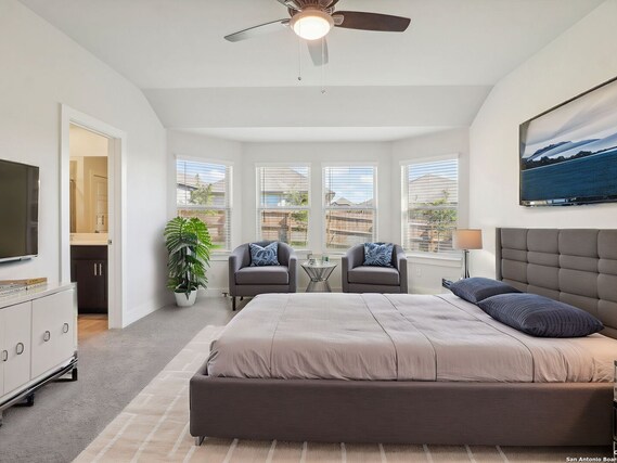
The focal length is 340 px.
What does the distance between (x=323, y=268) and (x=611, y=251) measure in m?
3.40

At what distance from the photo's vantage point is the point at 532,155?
320 centimetres

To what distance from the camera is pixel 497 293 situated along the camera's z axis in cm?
281

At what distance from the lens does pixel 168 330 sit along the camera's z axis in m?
3.97

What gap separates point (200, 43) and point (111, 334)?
3.18m

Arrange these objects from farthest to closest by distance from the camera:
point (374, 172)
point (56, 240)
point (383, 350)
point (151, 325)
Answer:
point (374, 172)
point (151, 325)
point (56, 240)
point (383, 350)

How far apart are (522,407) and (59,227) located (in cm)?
373

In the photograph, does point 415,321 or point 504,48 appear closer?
point 415,321

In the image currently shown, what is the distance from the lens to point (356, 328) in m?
2.19

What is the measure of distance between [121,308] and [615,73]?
16.6ft

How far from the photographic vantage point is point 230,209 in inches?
231

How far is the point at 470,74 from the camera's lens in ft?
12.7

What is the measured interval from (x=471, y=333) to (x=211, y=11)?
3006 mm

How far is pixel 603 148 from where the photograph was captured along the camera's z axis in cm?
244

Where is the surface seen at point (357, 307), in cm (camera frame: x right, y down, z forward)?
(39, 61, 275)

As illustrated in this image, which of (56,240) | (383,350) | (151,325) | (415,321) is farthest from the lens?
(151,325)

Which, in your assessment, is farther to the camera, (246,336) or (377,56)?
(377,56)

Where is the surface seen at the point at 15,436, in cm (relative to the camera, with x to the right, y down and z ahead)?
(-169, 118, 201)

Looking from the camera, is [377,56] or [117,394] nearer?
[117,394]

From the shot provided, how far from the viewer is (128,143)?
425 cm

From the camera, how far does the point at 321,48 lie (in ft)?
8.57

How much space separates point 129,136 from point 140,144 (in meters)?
0.26

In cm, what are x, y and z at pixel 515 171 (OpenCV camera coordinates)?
(216, -62, 357)
